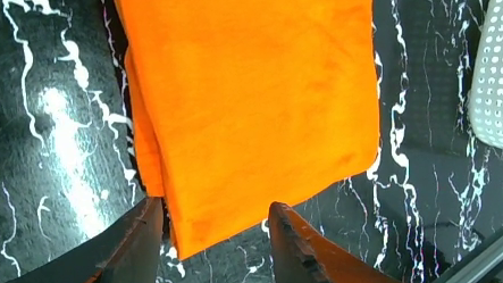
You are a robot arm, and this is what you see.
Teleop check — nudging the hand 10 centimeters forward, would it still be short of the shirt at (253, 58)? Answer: Yes
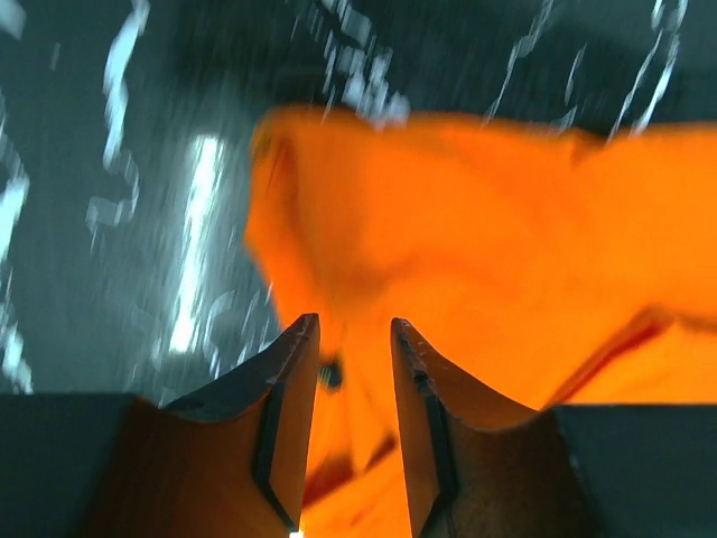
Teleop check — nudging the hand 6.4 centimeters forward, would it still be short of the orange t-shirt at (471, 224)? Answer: No
